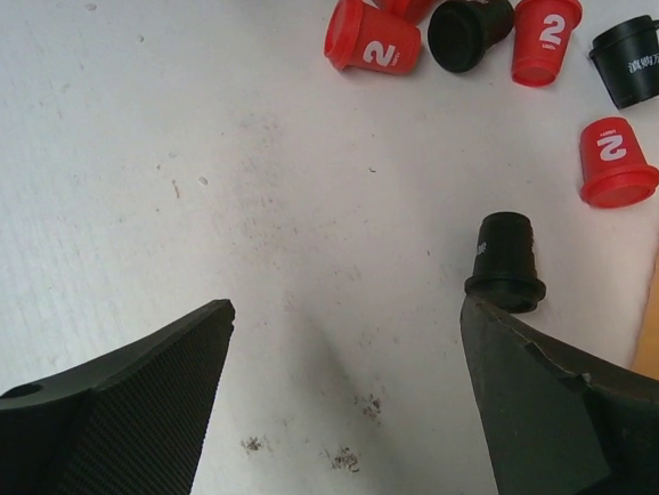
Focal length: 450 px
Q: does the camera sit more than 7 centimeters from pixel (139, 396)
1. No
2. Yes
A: 2
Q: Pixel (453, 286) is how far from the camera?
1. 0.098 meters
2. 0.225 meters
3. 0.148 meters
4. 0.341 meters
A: 2
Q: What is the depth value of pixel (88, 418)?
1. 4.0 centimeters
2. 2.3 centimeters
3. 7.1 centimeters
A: 3
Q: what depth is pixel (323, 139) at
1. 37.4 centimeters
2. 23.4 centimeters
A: 2
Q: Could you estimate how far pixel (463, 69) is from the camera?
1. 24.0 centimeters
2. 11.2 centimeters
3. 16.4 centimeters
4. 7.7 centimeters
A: 1
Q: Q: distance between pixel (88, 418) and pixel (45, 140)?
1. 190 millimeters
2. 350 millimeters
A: 1
